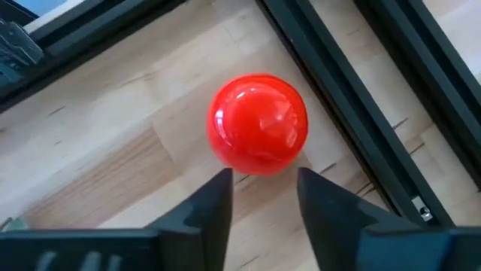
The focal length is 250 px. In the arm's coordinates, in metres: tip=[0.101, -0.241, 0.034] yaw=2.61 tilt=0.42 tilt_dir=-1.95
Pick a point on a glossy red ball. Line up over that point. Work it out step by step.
Glossy red ball: pixel (257, 124)
Going straight down, the gripper lands at: (267, 174)
Gap right in the image: about -0.004 m
Gap up in the image: about 0.025 m
Image right, in the arm's axes = (cos(yaw), sin(yaw)) = (cos(2.61), sin(2.61)) = (-0.862, 0.507)
Image up, in the arm's axes = (-sin(yaw), cos(yaw)) = (-0.507, -0.862)
Move = gap right * image right + gap up * image up = -0.004 * (-0.862, 0.507) + 0.025 * (-0.507, -0.862) = (-0.009, -0.024) m
Target = tip + move = (0.101, -0.241) + (-0.009, -0.024) = (0.092, -0.265) m
Distance to move = sqrt((-0.009)^2 + (-0.024)^2) = 0.026 m
Lined up before moving (within 0.02 m)? 0.026 >= 0.02, so no
